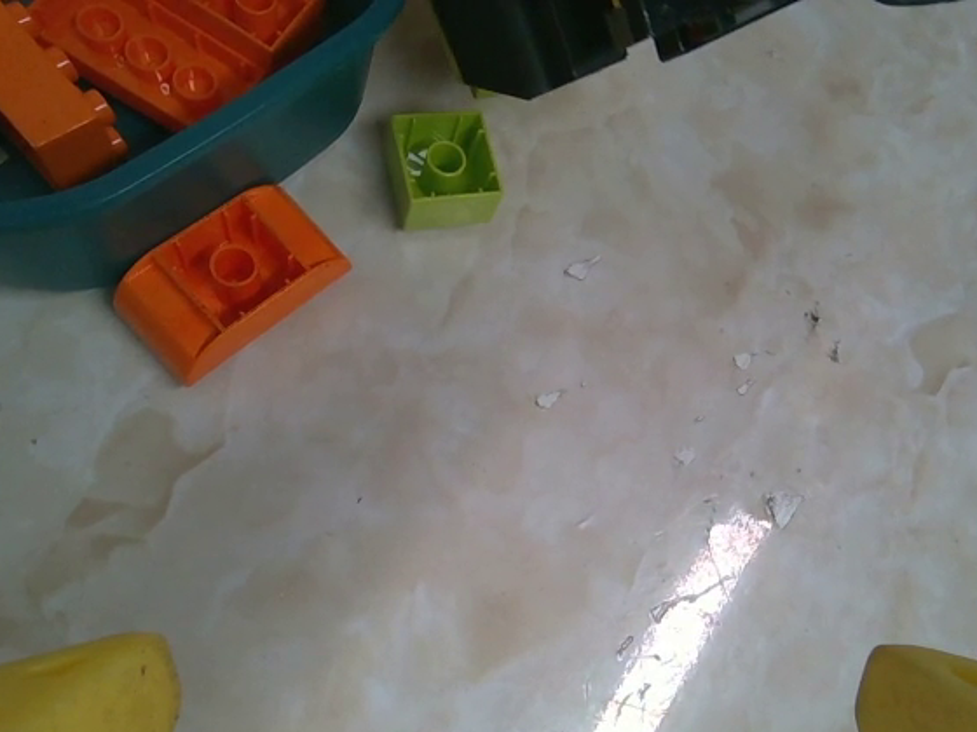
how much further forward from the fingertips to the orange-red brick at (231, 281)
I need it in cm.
12.7
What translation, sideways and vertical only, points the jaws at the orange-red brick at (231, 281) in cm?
left by 8.4, then up by 2.2
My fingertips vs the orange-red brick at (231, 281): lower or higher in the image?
lower
